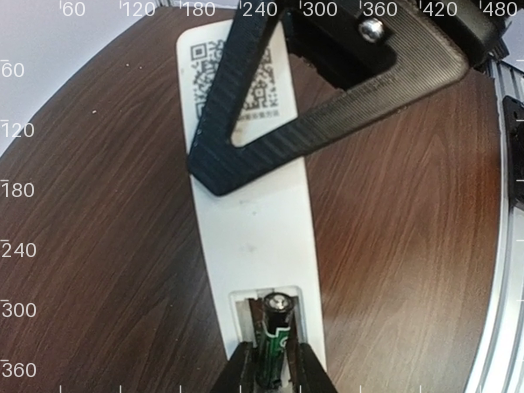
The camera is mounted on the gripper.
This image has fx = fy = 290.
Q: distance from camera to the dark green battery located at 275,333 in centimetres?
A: About 9 centimetres.
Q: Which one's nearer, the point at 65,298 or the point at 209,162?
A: The point at 209,162.
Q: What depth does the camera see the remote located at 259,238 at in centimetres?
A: About 9 centimetres.
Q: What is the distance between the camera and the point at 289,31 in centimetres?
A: About 9 centimetres.
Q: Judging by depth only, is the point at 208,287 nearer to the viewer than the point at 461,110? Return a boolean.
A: True
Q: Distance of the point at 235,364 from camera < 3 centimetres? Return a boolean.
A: False
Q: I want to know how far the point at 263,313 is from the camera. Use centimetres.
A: About 9 centimetres.
